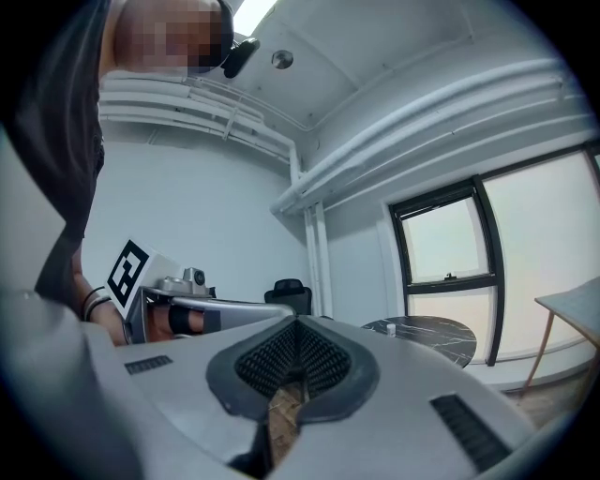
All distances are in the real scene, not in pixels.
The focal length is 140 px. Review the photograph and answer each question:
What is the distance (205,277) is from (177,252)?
0.323m

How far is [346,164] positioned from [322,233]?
2.305ft

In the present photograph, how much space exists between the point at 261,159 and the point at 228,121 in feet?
2.284

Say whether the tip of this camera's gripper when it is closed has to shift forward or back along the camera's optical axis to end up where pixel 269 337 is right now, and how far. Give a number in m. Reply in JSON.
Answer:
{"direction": "back", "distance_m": 0.028}

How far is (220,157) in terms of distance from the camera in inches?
53.58

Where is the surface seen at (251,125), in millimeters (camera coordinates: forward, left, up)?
(1179, 510, 1250)

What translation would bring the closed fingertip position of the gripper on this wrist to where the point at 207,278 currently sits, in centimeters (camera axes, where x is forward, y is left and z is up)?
(99.3, 80.5, -23.8)

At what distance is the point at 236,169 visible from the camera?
1.475 meters

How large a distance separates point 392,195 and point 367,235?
1.432 ft

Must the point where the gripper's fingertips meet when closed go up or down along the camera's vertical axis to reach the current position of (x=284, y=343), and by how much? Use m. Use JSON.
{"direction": "down", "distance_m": 0.019}

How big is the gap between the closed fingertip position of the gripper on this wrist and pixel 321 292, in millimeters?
1393

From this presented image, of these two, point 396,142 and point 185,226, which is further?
point 185,226

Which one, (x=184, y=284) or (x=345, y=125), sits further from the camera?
(x=345, y=125)

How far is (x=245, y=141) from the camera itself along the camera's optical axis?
131.9 cm

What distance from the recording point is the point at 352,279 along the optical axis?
1.364 meters

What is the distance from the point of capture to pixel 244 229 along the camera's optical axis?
141.9cm

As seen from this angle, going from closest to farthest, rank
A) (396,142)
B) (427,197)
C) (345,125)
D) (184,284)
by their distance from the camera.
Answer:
(184,284) → (396,142) → (427,197) → (345,125)

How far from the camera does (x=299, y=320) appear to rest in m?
0.102

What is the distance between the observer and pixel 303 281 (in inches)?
68.95

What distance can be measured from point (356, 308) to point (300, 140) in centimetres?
224.0

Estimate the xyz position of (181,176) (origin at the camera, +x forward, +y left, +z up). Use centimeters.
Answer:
(106.6, 116.0, 66.9)

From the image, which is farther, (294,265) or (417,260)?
(294,265)

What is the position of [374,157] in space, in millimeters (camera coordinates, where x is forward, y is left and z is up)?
(906, -554, 660)

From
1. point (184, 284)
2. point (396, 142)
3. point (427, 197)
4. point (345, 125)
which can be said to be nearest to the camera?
point (184, 284)

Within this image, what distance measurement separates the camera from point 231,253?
1.281 m

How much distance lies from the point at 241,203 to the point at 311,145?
1.192 m

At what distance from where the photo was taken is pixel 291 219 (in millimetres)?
1859
